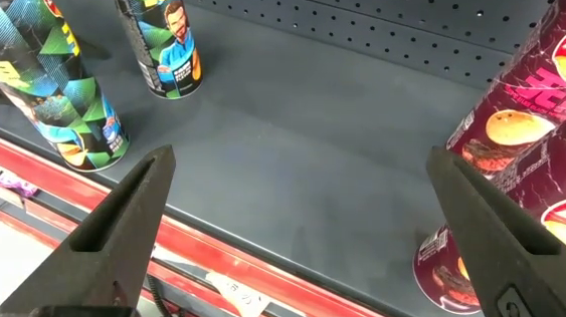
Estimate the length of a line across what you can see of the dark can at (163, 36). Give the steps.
Physical size ≈ 5.9 cm
Edges: (132, 46), (190, 29)
Size in the image = sqrt((190 - 132)^2 + (46 - 29)^2) = 60 px
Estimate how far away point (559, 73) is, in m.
0.21
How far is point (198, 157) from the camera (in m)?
0.33
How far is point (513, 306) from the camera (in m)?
0.07
